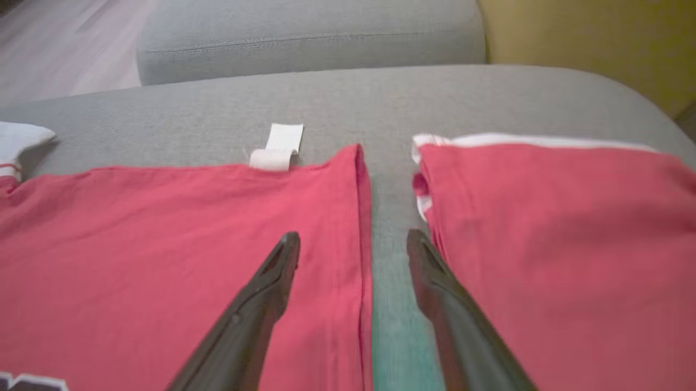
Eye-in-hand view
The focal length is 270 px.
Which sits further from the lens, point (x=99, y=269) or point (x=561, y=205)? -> Point (x=99, y=269)
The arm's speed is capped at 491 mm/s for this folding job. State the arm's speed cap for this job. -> The arm's speed is capped at 491 mm/s.
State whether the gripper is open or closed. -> Open
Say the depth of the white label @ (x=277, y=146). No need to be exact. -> About 195mm
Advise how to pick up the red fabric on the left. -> Pinch the fabric gently by its edge and lift it slowly so it doesn't snag or bunch up.
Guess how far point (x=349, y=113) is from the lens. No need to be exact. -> About 215mm
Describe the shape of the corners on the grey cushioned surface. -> Rounded
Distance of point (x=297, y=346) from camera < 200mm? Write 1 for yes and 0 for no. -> 1
